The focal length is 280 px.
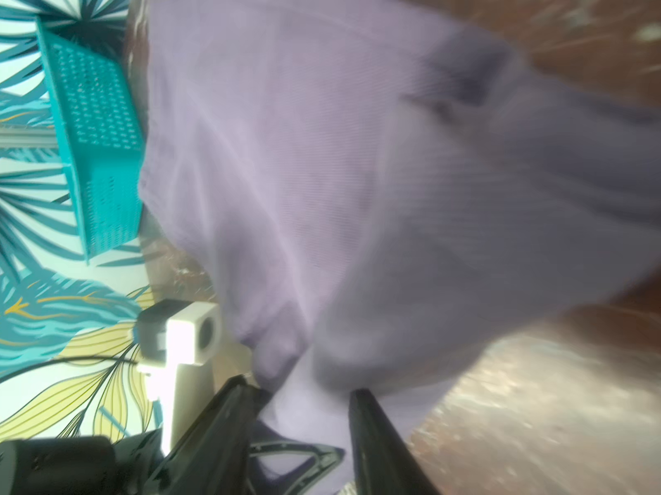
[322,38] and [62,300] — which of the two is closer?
[322,38]

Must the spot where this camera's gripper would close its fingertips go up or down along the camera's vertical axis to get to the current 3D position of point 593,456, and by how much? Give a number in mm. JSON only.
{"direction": "down", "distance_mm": 19}

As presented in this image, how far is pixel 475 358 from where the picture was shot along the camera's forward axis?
0.126m

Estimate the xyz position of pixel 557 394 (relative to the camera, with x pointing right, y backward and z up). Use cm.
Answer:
(8.3, -11.4, -5.1)

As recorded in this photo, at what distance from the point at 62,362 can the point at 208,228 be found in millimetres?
606

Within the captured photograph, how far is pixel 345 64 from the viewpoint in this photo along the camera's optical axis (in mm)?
111

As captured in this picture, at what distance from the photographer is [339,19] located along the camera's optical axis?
0.111 m

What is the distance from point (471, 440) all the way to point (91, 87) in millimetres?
586

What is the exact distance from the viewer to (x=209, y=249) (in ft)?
0.744

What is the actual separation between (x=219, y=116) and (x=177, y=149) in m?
0.092

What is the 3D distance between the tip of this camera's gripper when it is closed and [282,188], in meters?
0.092

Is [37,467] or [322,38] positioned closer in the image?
[322,38]

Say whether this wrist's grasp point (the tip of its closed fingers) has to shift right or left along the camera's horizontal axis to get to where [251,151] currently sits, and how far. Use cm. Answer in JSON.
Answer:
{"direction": "left", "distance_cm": 3.5}

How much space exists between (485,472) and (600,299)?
92mm

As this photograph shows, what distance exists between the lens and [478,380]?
13.3cm

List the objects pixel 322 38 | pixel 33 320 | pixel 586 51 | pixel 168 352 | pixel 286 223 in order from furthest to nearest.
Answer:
pixel 33 320
pixel 168 352
pixel 286 223
pixel 322 38
pixel 586 51

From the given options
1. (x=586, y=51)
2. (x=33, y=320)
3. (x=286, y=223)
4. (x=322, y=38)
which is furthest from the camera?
(x=33, y=320)

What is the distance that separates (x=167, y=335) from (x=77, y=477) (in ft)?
0.369

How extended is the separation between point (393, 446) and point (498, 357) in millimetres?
78

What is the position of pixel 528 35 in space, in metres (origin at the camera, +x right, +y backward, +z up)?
(0.064, -0.099, 0.065)

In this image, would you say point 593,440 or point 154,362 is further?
point 154,362

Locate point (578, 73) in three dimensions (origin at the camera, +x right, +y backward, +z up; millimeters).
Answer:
(75, -94, 50)

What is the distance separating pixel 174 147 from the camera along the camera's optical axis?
239 millimetres

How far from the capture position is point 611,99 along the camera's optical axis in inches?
3.55

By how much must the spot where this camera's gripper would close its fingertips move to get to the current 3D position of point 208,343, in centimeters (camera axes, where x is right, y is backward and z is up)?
(-7.1, -8.1, -0.9)

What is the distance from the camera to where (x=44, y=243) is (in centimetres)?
54.2

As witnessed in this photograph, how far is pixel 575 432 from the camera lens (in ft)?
0.369
